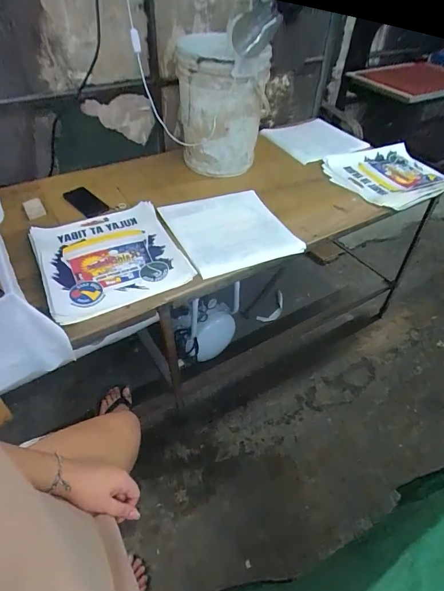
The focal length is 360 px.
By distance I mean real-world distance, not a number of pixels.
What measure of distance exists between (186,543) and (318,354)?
0.946 m

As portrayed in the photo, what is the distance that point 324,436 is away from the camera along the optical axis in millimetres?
1378

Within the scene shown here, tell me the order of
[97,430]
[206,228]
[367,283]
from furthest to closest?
[367,283]
[206,228]
[97,430]

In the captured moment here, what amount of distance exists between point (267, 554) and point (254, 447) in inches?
13.67

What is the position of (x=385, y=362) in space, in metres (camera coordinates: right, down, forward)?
(0.736, 0.302, 1.597)

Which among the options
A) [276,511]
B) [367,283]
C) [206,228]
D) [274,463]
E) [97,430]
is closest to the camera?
[97,430]

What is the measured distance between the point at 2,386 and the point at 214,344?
86.7 cm

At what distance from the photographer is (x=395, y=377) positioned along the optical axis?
1.541 meters

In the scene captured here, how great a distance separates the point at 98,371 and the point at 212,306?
600 mm

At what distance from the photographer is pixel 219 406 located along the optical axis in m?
1.432

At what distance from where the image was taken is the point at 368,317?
1.818 meters

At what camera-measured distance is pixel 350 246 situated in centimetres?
221.7

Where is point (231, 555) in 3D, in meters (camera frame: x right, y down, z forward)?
(0.030, 0.824, 1.125)

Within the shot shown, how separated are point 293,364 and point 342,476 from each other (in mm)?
469

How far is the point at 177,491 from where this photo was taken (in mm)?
1267

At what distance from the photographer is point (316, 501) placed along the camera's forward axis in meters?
1.221

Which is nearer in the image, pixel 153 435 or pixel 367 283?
pixel 153 435

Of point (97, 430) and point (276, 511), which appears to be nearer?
point (97, 430)

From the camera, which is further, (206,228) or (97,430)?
(206,228)

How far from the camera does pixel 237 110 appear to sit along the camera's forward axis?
3.466ft

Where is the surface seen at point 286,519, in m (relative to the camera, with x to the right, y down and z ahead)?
(0.216, 0.751, 1.193)

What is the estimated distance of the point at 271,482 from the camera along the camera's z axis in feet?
4.244

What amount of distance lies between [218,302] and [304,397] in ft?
1.776
